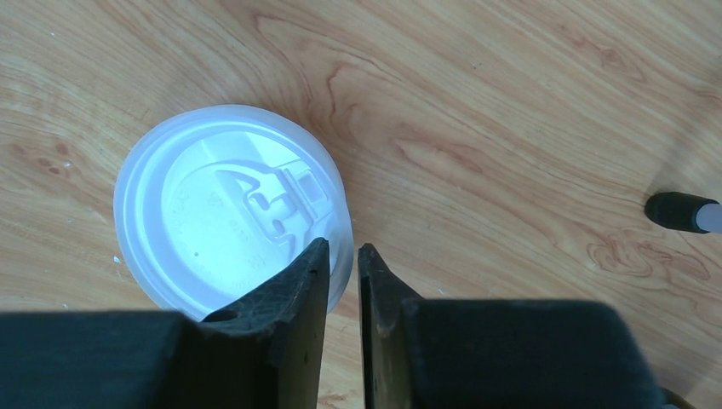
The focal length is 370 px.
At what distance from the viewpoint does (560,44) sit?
0.17 metres

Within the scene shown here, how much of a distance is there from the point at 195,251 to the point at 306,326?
0.296 feet

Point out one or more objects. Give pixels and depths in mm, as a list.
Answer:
- lid [230,210]: 151 mm

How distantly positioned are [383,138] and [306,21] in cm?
6.3

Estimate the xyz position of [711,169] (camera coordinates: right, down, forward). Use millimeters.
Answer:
(192, -18, 196)

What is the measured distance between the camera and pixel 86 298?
0.19 meters

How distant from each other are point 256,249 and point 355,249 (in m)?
0.06

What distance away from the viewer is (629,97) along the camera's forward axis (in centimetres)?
18.2

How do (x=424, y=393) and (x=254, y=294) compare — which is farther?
(x=254, y=294)

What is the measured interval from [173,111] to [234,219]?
6.2cm

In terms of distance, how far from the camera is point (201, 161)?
0.14 m

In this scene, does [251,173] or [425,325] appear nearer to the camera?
[425,325]

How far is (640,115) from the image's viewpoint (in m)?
0.18

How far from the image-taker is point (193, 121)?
0.453ft

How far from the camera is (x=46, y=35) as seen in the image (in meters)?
0.15

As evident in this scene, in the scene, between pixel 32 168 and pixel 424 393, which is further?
pixel 32 168

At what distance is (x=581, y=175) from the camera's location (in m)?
0.19

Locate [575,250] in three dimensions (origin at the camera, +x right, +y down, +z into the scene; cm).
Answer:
(12.3, 2.7, 20.4)
